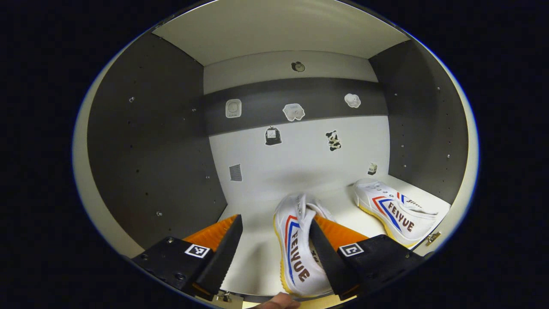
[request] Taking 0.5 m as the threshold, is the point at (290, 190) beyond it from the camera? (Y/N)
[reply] N
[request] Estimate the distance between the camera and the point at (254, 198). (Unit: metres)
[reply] about 0.320 m
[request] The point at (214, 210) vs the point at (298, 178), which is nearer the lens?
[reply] the point at (214, 210)
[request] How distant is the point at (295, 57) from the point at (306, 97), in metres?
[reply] about 0.124 m
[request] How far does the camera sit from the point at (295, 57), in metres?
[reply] about 0.240 m
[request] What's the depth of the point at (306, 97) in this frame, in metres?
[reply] about 0.264 m
